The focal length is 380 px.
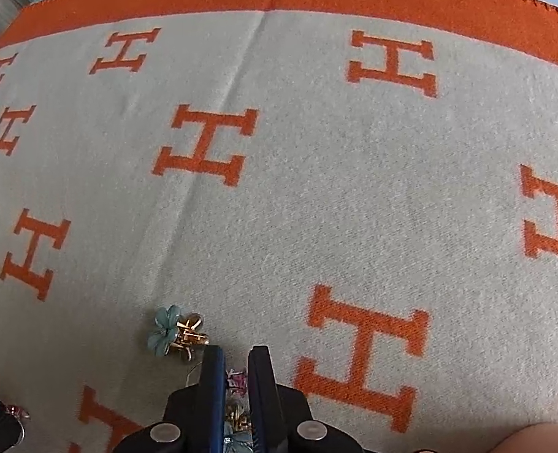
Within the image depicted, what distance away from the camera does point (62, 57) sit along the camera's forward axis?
0.807 feet

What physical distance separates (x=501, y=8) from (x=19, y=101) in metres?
0.364

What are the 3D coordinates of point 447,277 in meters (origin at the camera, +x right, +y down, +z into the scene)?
(0.067, 0.018, 0.137)

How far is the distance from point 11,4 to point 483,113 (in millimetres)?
1614

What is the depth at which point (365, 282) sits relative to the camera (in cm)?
14.1

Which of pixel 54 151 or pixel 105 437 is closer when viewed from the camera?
pixel 105 437

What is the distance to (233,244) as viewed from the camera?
6.14 inches

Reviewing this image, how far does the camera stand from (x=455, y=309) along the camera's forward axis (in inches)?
5.17

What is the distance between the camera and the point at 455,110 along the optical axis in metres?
0.166

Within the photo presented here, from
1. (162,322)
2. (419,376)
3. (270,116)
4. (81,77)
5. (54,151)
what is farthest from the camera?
(81,77)

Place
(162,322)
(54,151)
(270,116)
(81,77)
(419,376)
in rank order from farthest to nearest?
1. (81,77)
2. (54,151)
3. (270,116)
4. (162,322)
5. (419,376)

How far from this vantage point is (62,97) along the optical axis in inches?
8.76

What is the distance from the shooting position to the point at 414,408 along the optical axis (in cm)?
12.0

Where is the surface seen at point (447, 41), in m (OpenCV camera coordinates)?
(0.100, -0.109, 0.185)

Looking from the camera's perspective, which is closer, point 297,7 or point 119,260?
point 119,260

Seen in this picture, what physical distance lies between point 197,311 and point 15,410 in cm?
11.2

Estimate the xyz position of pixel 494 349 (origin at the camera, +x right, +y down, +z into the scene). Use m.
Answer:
(0.085, 0.044, 0.123)

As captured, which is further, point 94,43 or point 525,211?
point 94,43

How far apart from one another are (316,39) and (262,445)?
0.661 feet

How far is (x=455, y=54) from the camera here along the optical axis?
0.180 metres

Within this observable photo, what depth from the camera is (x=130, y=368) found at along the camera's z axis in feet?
0.463

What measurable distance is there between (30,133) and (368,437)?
0.880ft
